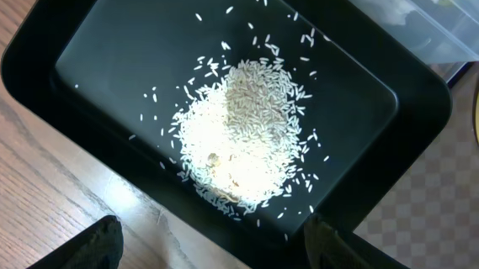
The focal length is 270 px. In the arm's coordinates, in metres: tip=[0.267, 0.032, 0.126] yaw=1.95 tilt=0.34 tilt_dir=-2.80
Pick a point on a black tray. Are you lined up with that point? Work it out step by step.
Black tray: pixel (99, 56)
Where the gripper would land: (208, 154)
Gap right in the image ≈ -0.088 m
Gap up in the image ≈ 0.078 m
Image right, in the arm's axes = (cos(yaw), sin(yaw)) = (cos(1.95), sin(1.95)) = (-0.370, 0.929)
Image up, in the arm's axes = (-sin(yaw), cos(yaw)) = (-0.929, -0.370)
Move = gap right × image right + gap up × image up = -0.088 × (-0.370, 0.929) + 0.078 × (-0.929, -0.370) = (-0.040, -0.111) m
Goal = tip + move = (0.267, 0.032) + (-0.040, -0.111) = (0.227, -0.079) m
Distance to move = √((-0.040)² + (-0.111)²) = 0.118 m
Lined up (within 0.02 m)? 0.118 ≥ 0.02, so no
